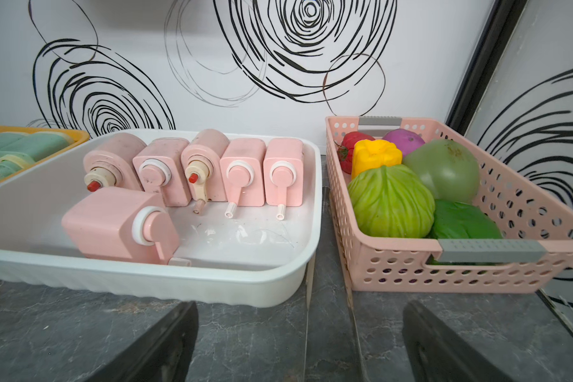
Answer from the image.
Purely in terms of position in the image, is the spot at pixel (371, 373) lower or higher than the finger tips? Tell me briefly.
In the image, the spot at pixel (371, 373) appears lower than the finger tips.
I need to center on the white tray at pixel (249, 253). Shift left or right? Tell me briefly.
The answer is left.
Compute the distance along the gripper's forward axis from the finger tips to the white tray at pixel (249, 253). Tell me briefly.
That'd be 133 millimetres.
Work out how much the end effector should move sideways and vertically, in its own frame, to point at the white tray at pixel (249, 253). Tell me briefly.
Shift 61 millimetres left and 89 millimetres down.
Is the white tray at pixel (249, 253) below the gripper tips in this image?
No.
